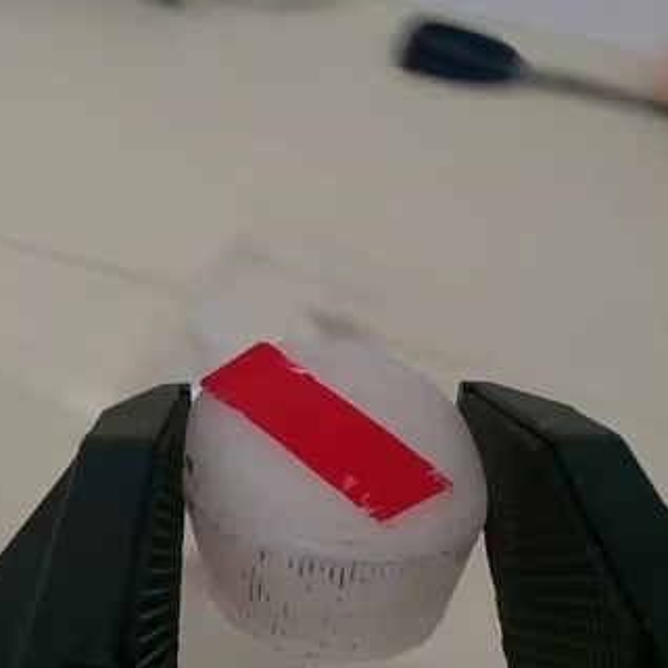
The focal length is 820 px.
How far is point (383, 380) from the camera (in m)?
0.096
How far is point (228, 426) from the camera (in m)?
0.092
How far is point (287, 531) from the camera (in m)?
0.083
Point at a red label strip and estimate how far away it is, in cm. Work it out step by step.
Position in the image: (316, 422)
Edges: (232, 360), (419, 504)
Span in pixels = sqrt((419 - 232)^2 + (504 - 360)^2) = 236 px
True span ≈ 2.7 cm
Depth = focal length * true span / span in pixels = 820 * 2.7 / 236 = 9.4 cm
